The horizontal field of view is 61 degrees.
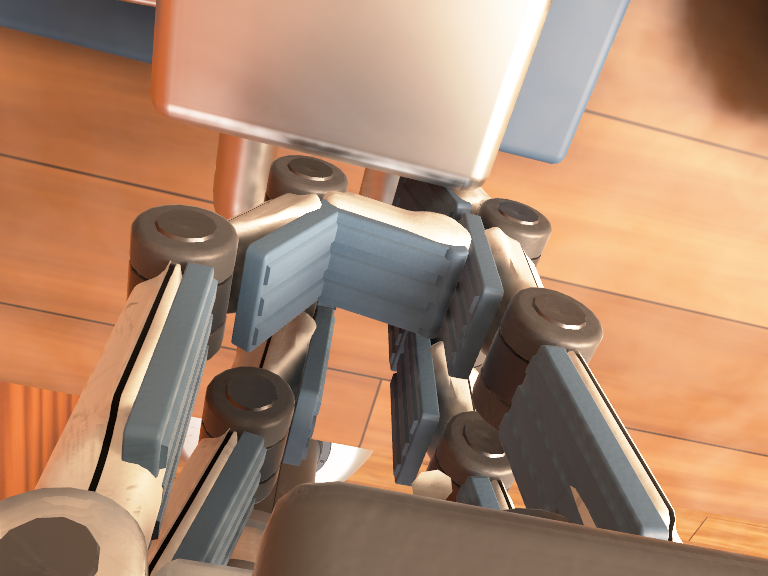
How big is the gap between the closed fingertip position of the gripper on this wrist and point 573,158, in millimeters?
165

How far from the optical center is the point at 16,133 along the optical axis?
11.00 inches

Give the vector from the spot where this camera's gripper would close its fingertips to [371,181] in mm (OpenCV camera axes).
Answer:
(-2, -23, 28)

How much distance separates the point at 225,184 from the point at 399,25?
0.079 m

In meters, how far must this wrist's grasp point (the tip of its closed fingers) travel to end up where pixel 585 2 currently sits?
0.143

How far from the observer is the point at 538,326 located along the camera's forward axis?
3.80 inches

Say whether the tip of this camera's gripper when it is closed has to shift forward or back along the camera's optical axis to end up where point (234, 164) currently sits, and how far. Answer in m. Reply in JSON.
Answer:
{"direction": "forward", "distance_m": 0.023}

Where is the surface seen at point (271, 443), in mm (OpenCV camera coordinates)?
(-19, 26, 109)

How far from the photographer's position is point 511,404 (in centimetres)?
10.3

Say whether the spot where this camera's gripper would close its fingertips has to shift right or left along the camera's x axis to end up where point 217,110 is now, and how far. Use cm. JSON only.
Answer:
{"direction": "left", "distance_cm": 3.0}

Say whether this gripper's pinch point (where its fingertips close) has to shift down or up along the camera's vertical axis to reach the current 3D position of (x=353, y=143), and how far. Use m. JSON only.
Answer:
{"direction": "up", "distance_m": 0.022}

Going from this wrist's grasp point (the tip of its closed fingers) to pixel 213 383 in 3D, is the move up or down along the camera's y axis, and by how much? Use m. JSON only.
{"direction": "down", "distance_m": 0.021}

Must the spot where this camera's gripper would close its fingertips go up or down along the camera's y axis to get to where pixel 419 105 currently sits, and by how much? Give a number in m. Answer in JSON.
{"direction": "up", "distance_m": 0.028}

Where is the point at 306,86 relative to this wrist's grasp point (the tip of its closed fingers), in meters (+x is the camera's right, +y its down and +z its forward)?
(-0.013, -0.031, -0.030)

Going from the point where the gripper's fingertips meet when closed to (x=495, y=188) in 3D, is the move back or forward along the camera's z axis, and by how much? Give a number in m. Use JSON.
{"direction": "forward", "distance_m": 0.142}

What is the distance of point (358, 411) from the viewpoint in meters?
0.361

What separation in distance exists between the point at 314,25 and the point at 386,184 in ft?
0.212

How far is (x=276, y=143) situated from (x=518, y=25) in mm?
49

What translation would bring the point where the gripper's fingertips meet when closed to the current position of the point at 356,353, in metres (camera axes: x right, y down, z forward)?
(-0.013, 0.039, 0.190)

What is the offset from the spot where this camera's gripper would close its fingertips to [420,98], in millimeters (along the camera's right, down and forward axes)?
(8, -29, -29)
